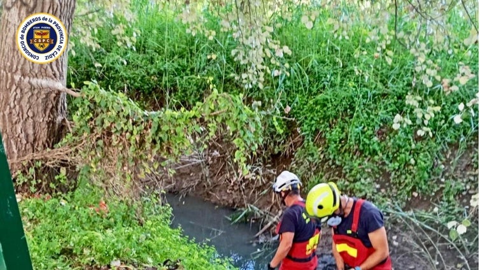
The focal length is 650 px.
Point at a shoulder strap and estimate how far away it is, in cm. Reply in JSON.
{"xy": [356, 215], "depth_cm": 455.7}
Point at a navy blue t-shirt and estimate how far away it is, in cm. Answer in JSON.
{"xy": [364, 221], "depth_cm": 454.7}
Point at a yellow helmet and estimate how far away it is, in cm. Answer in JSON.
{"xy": [323, 200], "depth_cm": 455.5}
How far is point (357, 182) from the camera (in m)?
6.09
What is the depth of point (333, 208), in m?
4.53
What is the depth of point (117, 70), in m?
5.90
